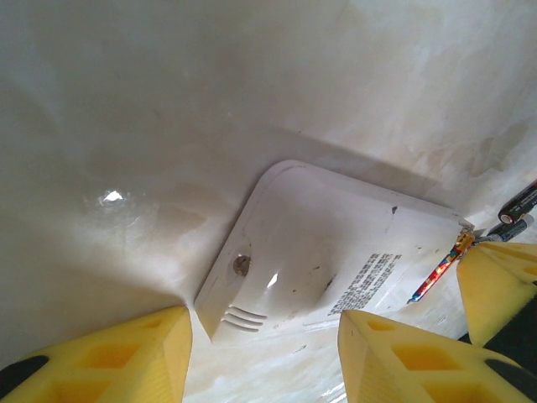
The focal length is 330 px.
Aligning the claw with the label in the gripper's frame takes 3 cm to the right and 1 cm up.
